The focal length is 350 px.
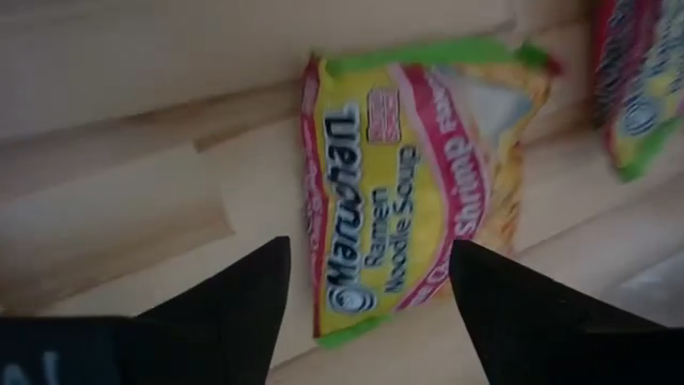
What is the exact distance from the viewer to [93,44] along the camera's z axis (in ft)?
0.343

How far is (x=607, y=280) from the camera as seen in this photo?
291mm

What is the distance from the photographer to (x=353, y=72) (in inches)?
5.11

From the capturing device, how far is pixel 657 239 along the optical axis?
29.0 centimetres

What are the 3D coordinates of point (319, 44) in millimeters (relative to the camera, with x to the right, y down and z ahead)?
(-9, -56, 128)

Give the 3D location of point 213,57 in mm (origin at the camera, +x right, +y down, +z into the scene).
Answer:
(-45, -47, 118)

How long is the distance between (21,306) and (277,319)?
0.115m

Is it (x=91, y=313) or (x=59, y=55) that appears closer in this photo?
(x=59, y=55)

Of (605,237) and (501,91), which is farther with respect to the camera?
(605,237)

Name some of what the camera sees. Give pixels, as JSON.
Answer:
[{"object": "green-yellow Maruchan packet", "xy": [412, 183]}]

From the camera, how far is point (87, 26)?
102 millimetres

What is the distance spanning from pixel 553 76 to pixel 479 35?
53 mm

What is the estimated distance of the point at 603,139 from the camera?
0.671 ft

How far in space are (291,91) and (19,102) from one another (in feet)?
0.276

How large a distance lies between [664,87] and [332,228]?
18.3 cm

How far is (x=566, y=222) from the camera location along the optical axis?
0.233 metres

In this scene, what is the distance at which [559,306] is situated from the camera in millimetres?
64

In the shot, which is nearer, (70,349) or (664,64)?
(70,349)
